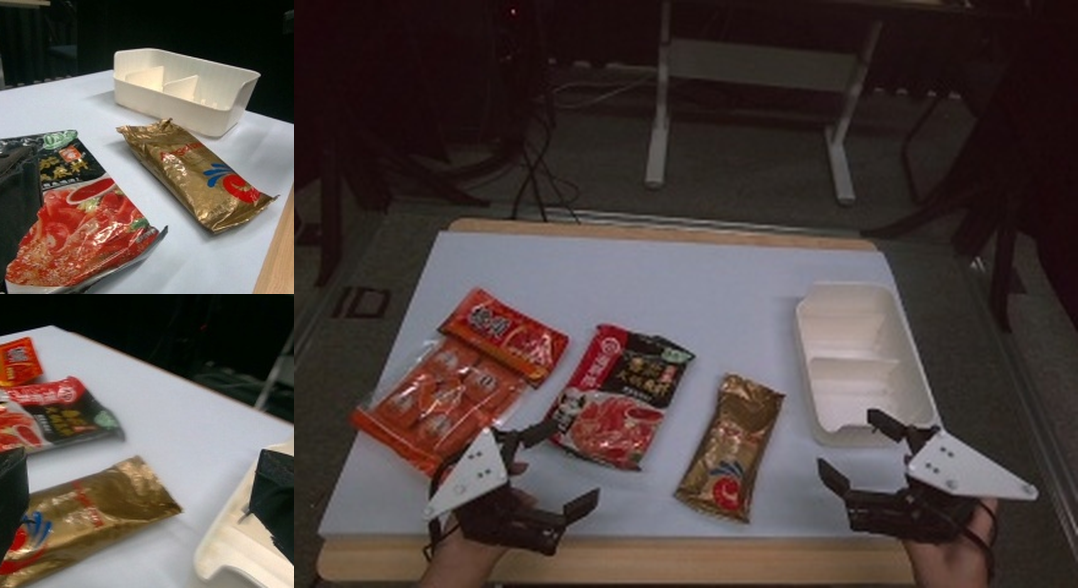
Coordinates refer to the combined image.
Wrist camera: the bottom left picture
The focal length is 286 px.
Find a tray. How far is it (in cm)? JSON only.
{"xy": [252, 555], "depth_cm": 27.1}
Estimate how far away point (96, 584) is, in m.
0.24
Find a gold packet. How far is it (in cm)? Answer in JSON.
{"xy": [83, 516], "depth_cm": 25.6}
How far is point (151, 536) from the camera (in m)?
0.28
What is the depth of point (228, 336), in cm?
210.4
